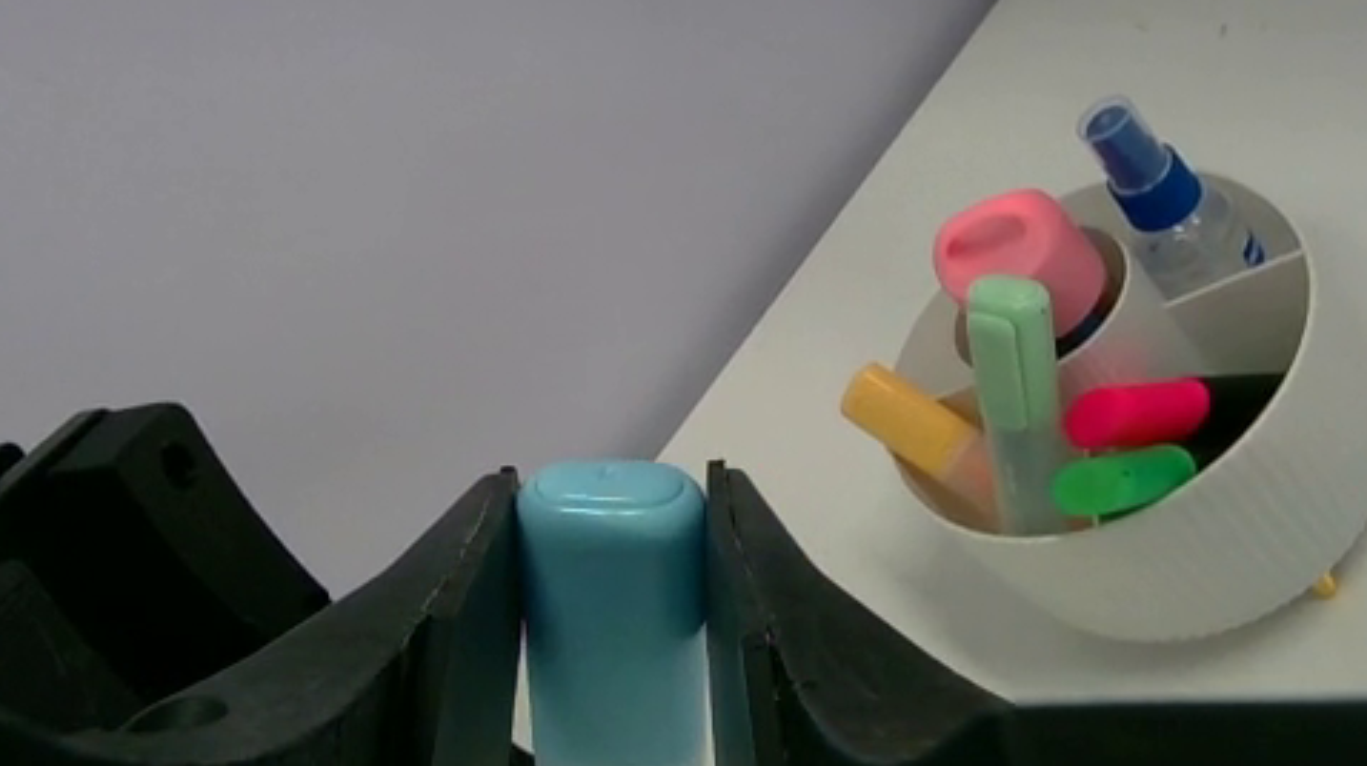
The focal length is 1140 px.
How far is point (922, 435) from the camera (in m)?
0.380
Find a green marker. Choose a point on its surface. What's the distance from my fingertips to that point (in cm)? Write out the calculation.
Where the fingertips would meet: at (615, 503), depth ~ 14.9 cm
Green marker: at (1111, 484), depth ~ 30.2 cm
Ahead = object depth - fingertip depth = 30.2 - 14.9 = 15.3 cm
Right of the fingertips ~ 12.7 cm
Down from the fingertips ~ 1.5 cm
Total distance = sqrt(ahead**2 + right**2 + down**2) = sqrt(15.3**2 + 12.7**2 + 1.5**2) = 19.9 cm
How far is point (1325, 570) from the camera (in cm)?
34.4
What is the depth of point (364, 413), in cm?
60.3
